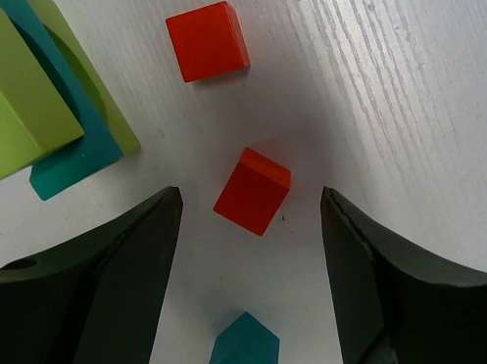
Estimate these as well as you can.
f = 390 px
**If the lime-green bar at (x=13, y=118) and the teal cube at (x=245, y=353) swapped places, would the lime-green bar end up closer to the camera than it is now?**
no

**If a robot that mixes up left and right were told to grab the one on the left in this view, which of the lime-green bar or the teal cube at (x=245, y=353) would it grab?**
the teal cube

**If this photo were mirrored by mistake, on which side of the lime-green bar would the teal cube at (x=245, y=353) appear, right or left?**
left

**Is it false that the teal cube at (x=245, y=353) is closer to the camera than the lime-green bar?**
yes

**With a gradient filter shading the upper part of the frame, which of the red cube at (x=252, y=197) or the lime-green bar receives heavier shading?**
the lime-green bar

